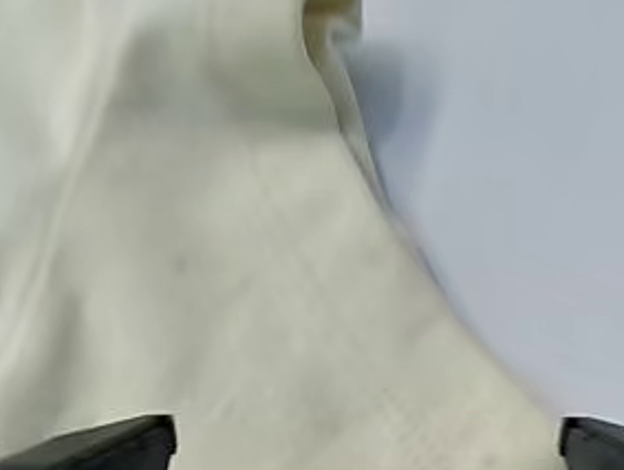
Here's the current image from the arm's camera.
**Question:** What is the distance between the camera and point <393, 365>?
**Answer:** Point <393, 365> sits about 12.0 cm away.

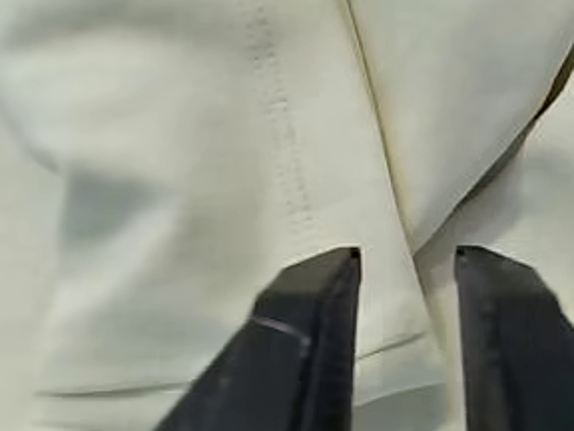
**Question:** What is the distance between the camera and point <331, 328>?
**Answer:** Point <331, 328> sits about 7.3 cm away.

